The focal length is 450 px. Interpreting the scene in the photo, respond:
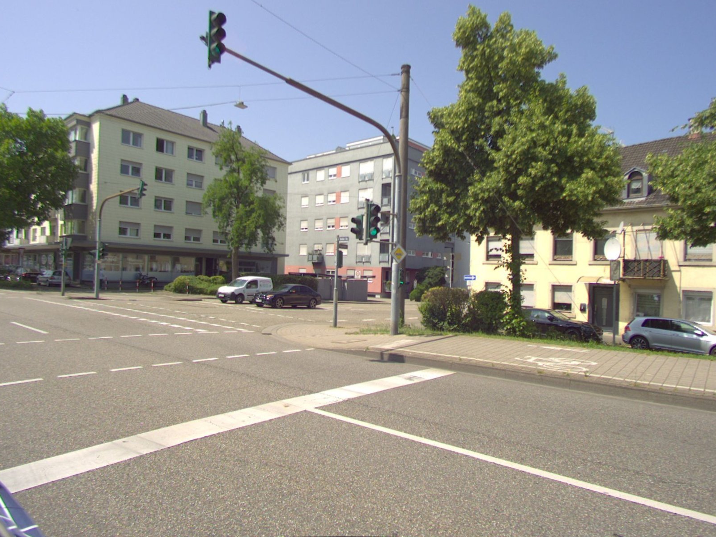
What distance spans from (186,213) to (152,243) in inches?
194

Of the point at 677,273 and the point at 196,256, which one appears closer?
the point at 677,273

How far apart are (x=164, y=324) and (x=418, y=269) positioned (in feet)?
168

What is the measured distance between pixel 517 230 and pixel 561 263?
10.3 meters

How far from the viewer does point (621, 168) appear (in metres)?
15.6

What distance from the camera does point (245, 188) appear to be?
39430 mm

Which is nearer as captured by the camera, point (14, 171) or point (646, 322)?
point (646, 322)

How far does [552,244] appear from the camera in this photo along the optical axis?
2556 cm

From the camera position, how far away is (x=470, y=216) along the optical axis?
16.1 metres

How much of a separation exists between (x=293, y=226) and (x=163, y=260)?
24953 millimetres

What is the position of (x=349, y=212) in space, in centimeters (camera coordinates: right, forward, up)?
(-128, 6305, 768)

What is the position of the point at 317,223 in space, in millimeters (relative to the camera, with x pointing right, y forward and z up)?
(-6196, 67367, 6577)

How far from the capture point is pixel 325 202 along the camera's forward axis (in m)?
66.2

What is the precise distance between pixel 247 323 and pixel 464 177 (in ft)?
31.7

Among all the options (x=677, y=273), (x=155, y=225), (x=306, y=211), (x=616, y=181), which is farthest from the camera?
(x=306, y=211)

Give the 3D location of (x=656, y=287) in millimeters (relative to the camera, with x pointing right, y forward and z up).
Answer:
(14418, 21943, -872)

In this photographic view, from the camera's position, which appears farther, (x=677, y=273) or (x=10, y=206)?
(x=10, y=206)

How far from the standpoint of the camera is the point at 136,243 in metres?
42.4

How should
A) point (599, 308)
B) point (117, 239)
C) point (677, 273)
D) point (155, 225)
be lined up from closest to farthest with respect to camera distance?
point (677, 273) → point (599, 308) → point (117, 239) → point (155, 225)

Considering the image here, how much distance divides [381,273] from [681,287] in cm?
3986

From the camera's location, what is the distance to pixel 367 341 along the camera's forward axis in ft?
38.1

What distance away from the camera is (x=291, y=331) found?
1525 cm

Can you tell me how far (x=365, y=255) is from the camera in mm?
60907
